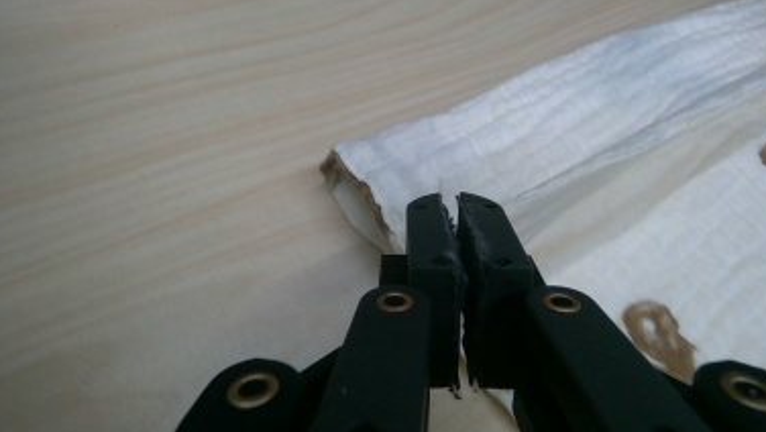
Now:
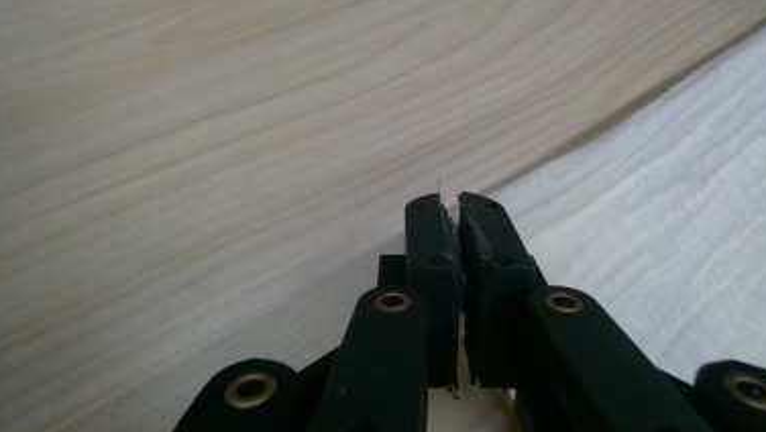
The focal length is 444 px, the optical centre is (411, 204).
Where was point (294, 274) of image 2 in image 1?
[252, 173]
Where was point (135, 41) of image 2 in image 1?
out of view
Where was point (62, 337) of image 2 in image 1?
[37, 206]
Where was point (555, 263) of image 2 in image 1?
[486, 182]
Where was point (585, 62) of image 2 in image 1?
[528, 39]
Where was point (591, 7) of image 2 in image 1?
[538, 0]
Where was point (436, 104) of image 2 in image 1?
[394, 60]
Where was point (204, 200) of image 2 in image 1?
[179, 115]
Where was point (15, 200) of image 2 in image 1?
[8, 103]
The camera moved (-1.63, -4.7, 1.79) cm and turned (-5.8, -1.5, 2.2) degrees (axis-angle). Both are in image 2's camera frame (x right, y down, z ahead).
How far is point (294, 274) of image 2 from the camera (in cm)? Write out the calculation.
In image 1: (252, 173)
Lens distortion: small
Corrected for the turn = (252, 173) rotated by (5.8, 1.5, -2.2) degrees = (261, 134)
Shift in y = 134 − 274 = -140 px
Pixels from centre = 134 − 204 = -70 px
Depth = (focal length × move down − pixels from centre × move ahead) ÷ shift = (444 × (-4.7) − (-70) × 1.79) ÷ (-140) = (-2086.8 − (-125.3)) ÷ (-140) = -1961.5 ÷ (-140) = 14.0 cm
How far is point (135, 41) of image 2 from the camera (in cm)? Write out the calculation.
In image 1: out of view, so can't triangulate
Depth by eye ≈ 18.6 cm
